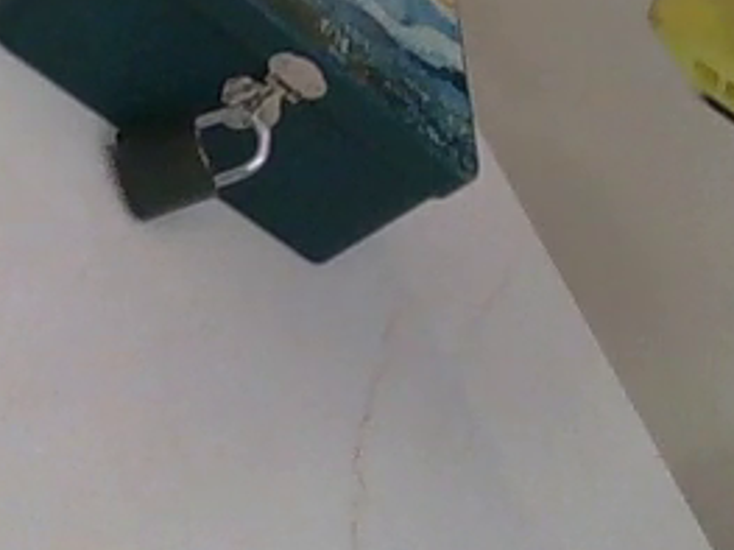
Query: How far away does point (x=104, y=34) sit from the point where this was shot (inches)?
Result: 14 inches, roughly.
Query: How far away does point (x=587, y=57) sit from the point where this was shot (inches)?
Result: 27 inches, roughly.
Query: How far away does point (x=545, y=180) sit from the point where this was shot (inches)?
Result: 28 inches, roughly.
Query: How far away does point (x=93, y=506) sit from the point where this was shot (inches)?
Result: 12 inches, roughly.
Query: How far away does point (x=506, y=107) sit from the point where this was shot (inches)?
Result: 28 inches, roughly.
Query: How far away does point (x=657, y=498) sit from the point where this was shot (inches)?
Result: 24 inches, roughly.
